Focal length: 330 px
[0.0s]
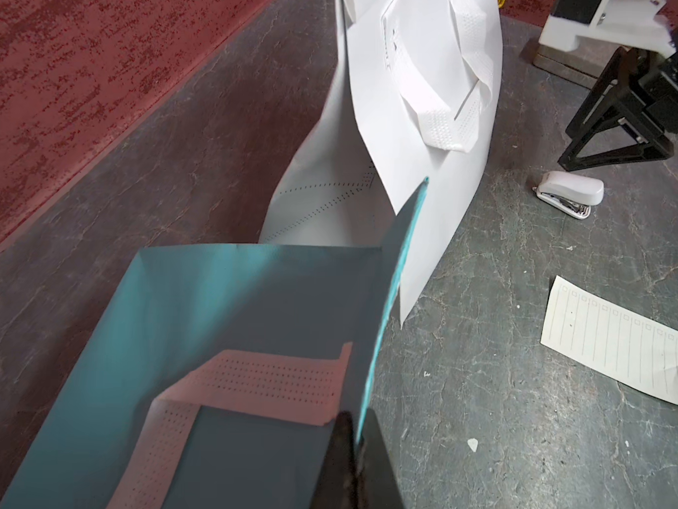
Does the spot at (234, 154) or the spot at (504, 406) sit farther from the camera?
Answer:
The spot at (234, 154)
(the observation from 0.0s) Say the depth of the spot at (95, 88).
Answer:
38.7 cm
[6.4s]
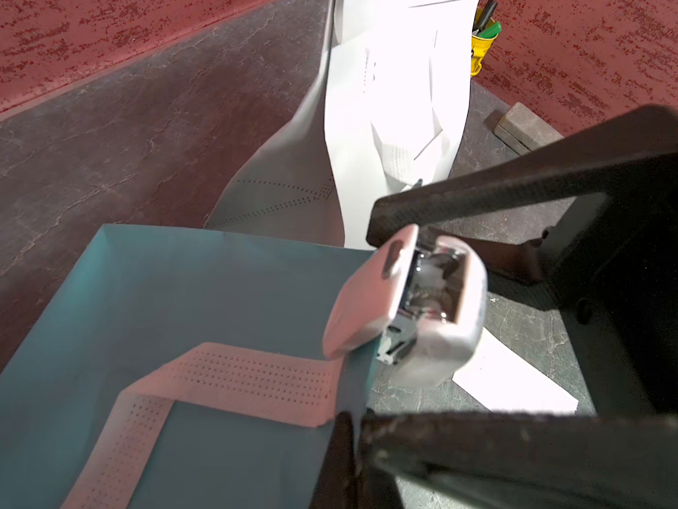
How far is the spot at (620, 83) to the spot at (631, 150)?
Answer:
68.5 cm
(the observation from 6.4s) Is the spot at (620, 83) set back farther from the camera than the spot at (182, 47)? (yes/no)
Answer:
Yes
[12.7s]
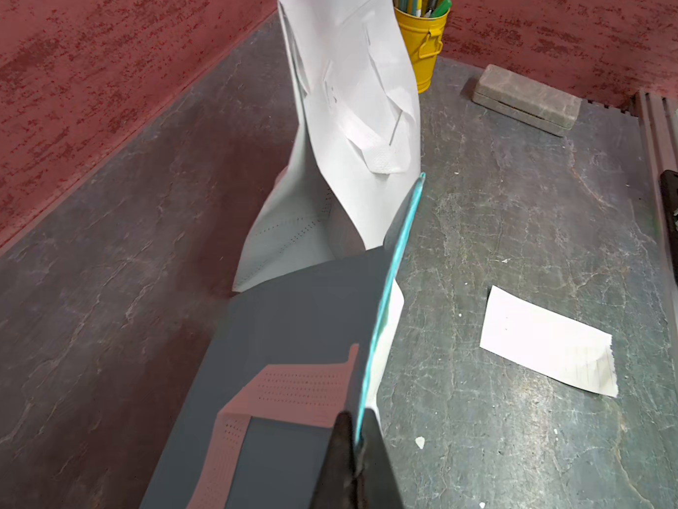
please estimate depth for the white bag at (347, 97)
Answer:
24.6 cm
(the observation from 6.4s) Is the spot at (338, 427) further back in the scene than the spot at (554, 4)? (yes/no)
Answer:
No
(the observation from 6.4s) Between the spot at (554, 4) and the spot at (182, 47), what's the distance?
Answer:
60.0 cm
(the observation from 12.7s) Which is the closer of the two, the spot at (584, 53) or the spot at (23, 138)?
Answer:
The spot at (23, 138)
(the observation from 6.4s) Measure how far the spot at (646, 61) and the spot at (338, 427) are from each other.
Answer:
74.2 cm
